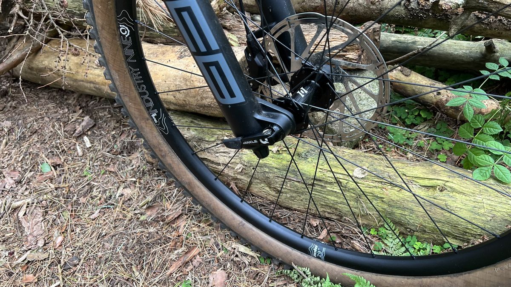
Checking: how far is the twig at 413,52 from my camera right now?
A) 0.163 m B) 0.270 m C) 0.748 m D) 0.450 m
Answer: C
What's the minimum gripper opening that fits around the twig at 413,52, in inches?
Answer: 0.3 in
